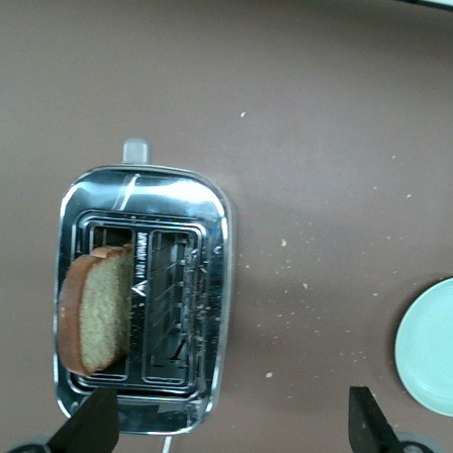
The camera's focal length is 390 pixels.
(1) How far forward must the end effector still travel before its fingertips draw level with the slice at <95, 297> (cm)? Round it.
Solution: Looks like 16 centimetres.
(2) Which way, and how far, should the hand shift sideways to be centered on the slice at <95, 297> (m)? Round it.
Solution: I'd say 0.12 metres to the left.
